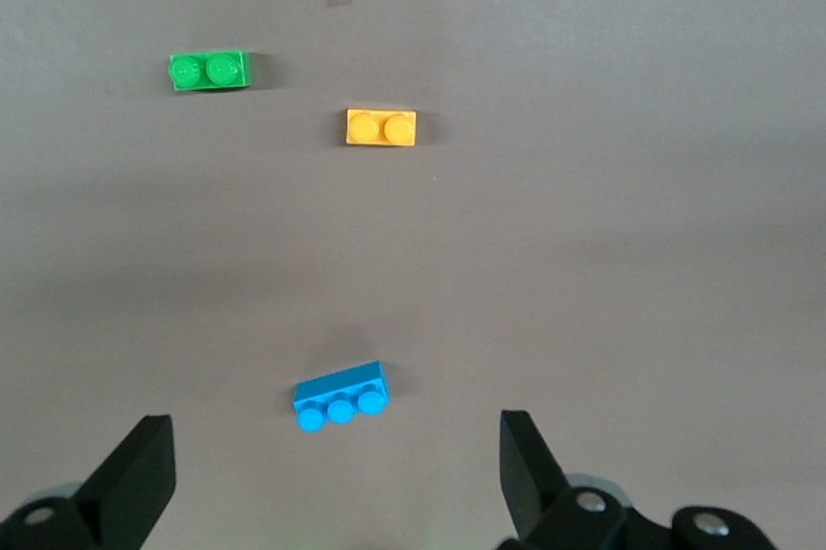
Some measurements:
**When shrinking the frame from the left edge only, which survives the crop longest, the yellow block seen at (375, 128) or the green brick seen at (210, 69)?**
the yellow block

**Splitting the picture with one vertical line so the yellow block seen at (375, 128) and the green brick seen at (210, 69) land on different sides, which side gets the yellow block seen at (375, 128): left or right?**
right

